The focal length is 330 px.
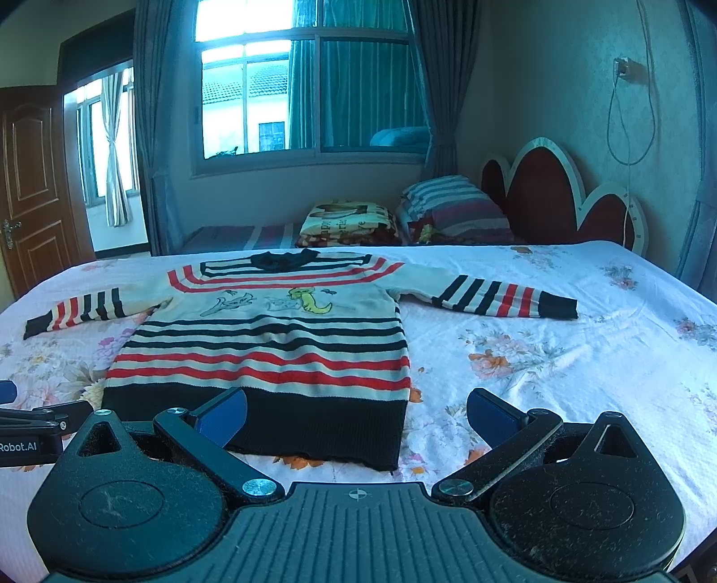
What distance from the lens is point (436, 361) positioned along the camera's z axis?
17.10 inches

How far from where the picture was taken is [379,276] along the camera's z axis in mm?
652

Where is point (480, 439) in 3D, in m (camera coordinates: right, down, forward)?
(0.128, 0.132, 0.314)

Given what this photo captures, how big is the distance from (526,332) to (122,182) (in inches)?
170.08

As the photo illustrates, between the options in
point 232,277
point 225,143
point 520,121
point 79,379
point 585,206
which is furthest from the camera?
point 225,143

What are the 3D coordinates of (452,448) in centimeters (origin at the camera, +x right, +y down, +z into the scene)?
(9.6, 13.7, 30.8)

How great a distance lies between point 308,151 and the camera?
2.006m

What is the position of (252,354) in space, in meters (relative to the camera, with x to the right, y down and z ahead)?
(-0.140, 0.058, 0.434)

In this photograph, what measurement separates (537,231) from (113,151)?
14.190 feet

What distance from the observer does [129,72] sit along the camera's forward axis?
2496 millimetres

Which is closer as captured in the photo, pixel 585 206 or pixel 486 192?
pixel 585 206

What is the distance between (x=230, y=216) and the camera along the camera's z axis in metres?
2.057

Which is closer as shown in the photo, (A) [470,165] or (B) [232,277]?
(B) [232,277]

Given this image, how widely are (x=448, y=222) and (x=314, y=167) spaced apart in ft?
3.190

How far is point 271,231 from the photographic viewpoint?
1954mm

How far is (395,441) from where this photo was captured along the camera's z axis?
1.029 ft

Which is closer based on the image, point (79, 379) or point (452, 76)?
point (79, 379)

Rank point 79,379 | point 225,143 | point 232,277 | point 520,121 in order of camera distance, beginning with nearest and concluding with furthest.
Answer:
1. point 79,379
2. point 232,277
3. point 520,121
4. point 225,143

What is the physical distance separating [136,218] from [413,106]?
3260 millimetres

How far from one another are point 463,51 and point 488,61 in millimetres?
199

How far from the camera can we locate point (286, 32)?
159.4 centimetres

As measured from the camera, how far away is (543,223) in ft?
4.935

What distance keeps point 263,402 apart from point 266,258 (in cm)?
46.5
